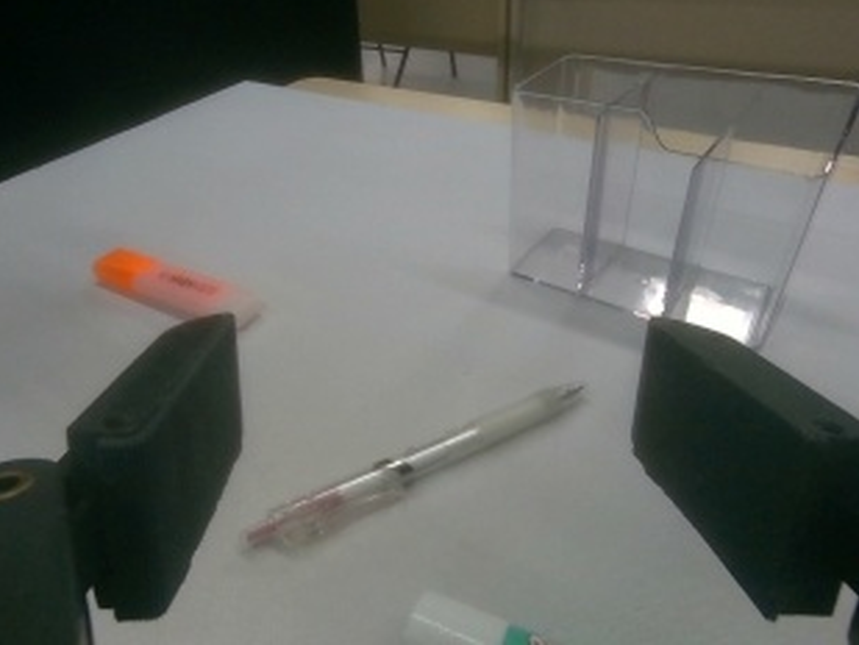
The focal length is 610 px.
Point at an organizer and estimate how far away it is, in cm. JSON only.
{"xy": [676, 157], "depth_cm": 24.4}
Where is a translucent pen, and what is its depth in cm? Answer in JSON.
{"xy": [321, 512], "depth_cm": 22.5}
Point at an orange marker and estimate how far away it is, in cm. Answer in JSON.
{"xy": [159, 284], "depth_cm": 34.0}
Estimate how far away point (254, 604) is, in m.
0.199
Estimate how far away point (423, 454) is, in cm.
23.7
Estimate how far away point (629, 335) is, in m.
0.286
